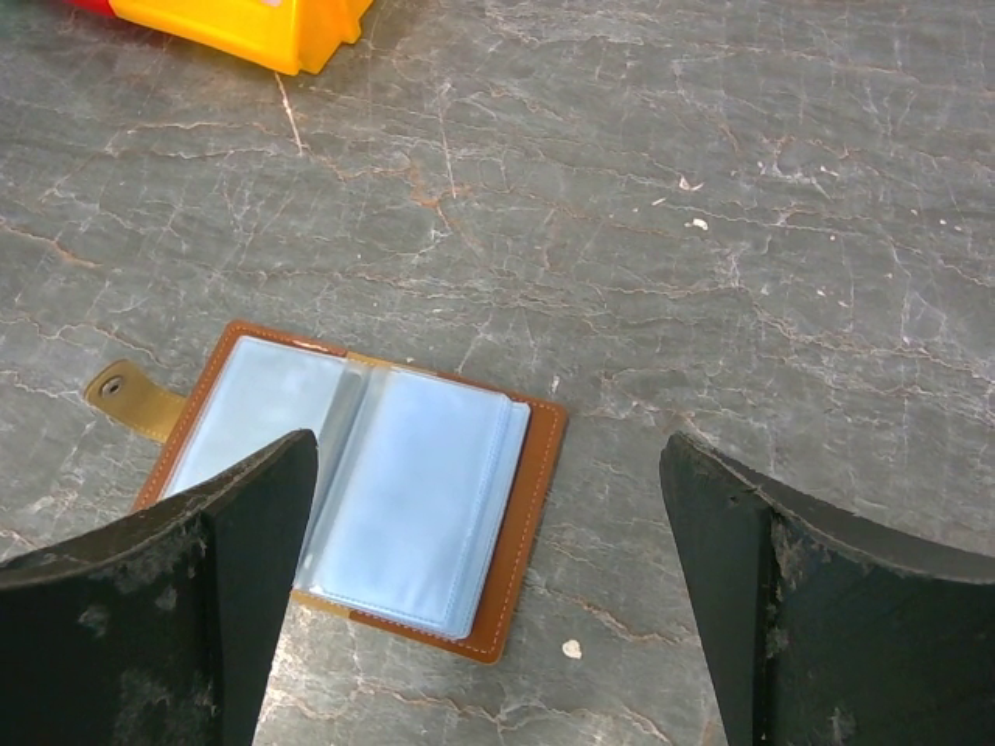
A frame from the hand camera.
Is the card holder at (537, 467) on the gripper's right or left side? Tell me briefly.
Right!
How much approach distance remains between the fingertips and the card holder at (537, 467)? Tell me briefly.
4.6 cm in the pointing direction.
